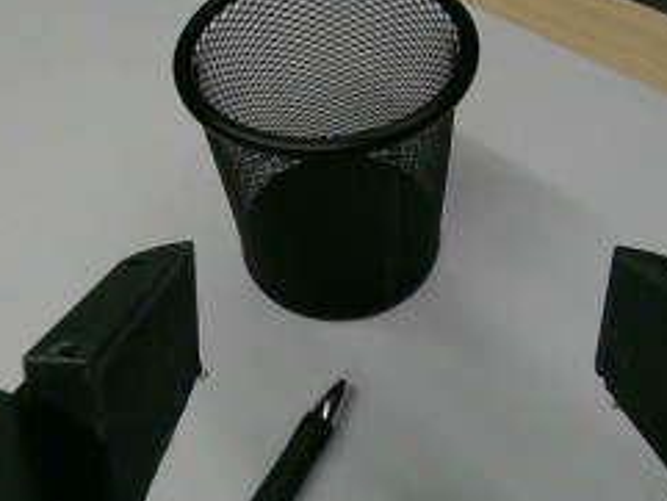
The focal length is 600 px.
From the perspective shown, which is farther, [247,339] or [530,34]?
[530,34]

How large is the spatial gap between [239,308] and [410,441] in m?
0.083

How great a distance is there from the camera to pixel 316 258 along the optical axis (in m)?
0.203

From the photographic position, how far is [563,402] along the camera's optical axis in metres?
0.211

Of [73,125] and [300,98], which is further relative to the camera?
[73,125]

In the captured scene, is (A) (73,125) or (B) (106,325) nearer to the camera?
(B) (106,325)

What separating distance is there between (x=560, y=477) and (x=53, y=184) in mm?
247

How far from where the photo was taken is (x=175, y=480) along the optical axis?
0.204 meters

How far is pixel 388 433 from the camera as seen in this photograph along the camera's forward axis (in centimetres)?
20.9

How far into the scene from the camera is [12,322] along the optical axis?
24.2 centimetres

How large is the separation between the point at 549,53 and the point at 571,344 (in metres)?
0.171

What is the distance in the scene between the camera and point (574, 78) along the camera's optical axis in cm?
30.5

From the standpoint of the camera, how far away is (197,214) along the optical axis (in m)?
0.268

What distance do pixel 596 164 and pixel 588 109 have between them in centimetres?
3.7

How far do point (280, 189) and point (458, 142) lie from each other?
13.6 centimetres

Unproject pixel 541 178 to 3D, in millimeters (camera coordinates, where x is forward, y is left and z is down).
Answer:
(269, -94, -32)

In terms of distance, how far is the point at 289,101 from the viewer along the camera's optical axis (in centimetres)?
24.4

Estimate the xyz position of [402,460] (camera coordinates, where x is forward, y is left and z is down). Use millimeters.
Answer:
(203, -23, 71)

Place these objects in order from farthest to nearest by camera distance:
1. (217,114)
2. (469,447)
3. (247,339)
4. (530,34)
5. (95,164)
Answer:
1. (530,34)
2. (95,164)
3. (247,339)
4. (469,447)
5. (217,114)

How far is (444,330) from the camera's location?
0.752ft

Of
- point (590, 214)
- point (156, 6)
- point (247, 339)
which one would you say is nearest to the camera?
point (247, 339)

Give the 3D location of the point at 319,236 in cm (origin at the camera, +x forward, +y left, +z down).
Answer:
(19.2, 0.4, -0.4)

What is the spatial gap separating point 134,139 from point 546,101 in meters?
0.206
